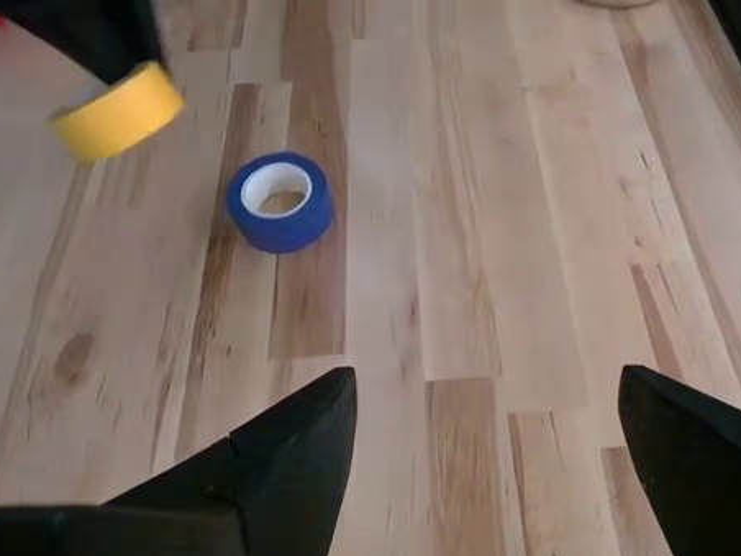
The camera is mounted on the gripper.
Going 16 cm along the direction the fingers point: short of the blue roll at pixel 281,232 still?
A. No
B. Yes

B

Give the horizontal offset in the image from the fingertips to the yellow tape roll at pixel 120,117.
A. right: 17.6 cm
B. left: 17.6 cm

B

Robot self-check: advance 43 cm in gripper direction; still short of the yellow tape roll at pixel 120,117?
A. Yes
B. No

B

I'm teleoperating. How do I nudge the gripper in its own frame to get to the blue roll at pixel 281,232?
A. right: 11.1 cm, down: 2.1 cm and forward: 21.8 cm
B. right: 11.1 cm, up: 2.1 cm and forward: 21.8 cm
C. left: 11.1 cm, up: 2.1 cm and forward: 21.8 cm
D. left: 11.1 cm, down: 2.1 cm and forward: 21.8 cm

D

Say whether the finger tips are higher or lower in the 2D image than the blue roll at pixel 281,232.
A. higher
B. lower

B

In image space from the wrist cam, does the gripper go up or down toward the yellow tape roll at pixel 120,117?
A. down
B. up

B

